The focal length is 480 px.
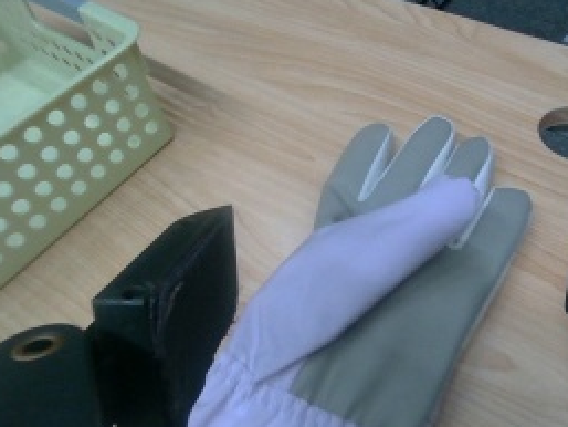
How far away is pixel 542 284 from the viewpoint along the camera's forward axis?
237 millimetres

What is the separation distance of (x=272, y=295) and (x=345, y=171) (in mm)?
93

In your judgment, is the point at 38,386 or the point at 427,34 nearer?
the point at 38,386

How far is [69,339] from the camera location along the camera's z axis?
68 mm

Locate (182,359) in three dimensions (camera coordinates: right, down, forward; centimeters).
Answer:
(-1.5, 2.2, 7.6)

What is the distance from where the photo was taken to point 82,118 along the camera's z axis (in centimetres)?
29.6

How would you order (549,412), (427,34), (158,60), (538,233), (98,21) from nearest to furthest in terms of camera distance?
(549,412) < (538,233) < (98,21) < (427,34) < (158,60)

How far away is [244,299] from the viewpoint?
0.271 m

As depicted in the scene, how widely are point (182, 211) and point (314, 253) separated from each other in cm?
11.8

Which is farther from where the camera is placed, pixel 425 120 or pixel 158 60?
pixel 158 60

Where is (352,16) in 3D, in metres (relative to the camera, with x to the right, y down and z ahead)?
(0.060, -0.170, 0.410)

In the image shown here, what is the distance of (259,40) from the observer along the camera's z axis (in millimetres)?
413

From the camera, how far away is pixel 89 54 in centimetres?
36.3

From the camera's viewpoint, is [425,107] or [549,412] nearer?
[549,412]

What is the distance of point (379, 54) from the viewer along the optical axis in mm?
374

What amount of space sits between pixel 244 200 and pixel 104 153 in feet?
0.297

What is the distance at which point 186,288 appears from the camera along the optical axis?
0.077m

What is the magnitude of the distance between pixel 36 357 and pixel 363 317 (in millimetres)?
180

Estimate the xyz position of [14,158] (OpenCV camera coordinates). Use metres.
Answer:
(-0.140, -0.029, 0.277)

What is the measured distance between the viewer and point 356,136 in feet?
0.996

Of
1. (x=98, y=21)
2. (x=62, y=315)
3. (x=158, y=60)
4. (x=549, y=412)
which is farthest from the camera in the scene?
(x=158, y=60)

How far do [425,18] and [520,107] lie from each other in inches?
5.01

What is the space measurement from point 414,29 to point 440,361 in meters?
0.285
